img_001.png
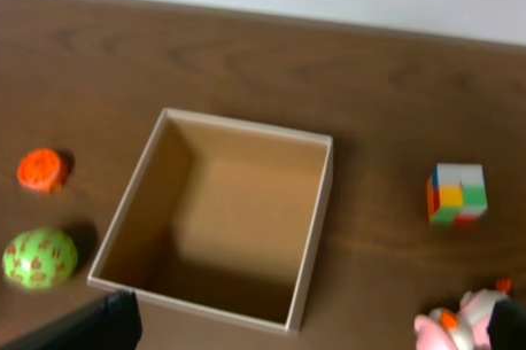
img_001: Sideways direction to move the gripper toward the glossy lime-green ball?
left
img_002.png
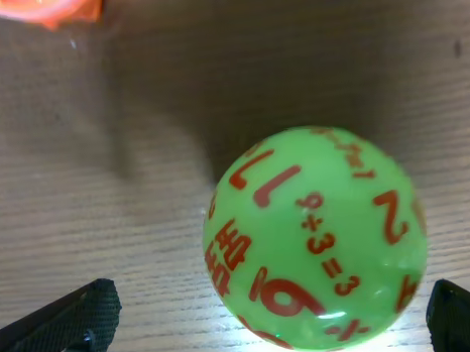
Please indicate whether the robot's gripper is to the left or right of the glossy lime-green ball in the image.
left
